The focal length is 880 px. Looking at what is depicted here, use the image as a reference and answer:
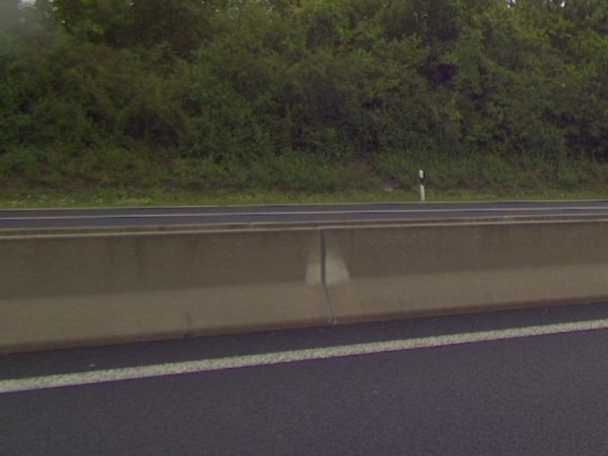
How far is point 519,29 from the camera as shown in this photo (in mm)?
42962

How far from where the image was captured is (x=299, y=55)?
114 feet

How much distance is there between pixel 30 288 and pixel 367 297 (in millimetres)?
2746

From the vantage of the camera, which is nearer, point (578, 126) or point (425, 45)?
point (425, 45)

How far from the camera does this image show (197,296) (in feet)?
24.2

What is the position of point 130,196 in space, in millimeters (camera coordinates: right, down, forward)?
(-5039, -940, 27142)

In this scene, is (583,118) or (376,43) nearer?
(376,43)

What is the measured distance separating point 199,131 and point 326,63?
5.57m

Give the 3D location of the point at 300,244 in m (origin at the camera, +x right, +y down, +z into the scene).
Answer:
(-0.01, 0.13, 7.81)

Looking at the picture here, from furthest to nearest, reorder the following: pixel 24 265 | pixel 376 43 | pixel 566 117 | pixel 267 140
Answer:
pixel 566 117 > pixel 376 43 > pixel 267 140 > pixel 24 265

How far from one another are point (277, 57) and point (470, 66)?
935 centimetres

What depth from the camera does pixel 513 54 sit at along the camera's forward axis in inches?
1678

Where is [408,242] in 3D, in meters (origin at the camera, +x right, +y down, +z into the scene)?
(0.99, 0.13, 8.26)

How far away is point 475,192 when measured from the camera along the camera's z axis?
31.2 metres

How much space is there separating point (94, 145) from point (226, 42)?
639cm

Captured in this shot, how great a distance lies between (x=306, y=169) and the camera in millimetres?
32225

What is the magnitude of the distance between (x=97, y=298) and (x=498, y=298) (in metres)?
3.64

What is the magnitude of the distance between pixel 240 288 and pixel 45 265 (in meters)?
1.51

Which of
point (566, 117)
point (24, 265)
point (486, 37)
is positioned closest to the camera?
point (24, 265)

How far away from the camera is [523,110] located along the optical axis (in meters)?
37.9

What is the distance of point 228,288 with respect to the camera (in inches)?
298

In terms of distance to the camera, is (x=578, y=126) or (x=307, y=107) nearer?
(x=307, y=107)

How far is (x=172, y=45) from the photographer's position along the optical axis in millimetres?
34511
